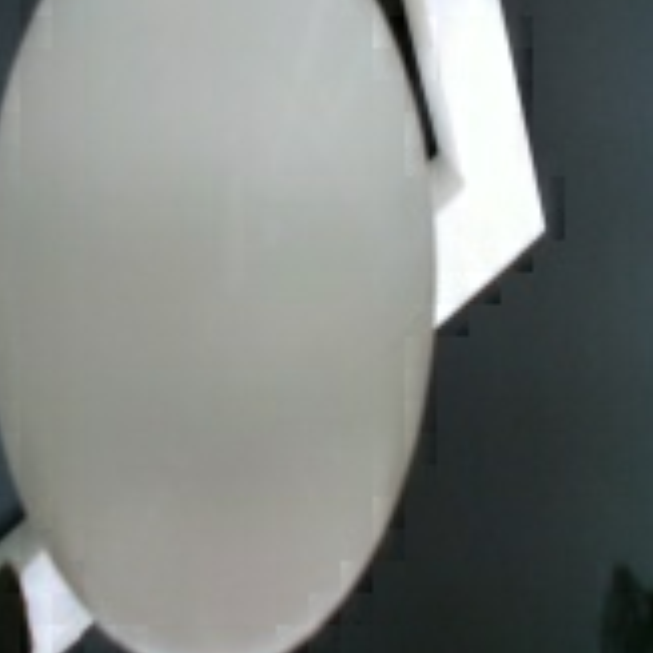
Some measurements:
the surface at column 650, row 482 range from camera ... 26.7 centimeters
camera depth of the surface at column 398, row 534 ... 25.5 centimeters
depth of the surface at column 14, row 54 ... 20.1 centimeters
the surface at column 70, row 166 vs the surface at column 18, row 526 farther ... the surface at column 18, row 526
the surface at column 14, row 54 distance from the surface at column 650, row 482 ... 25.7 centimeters
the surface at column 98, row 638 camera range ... 24.7 centimeters
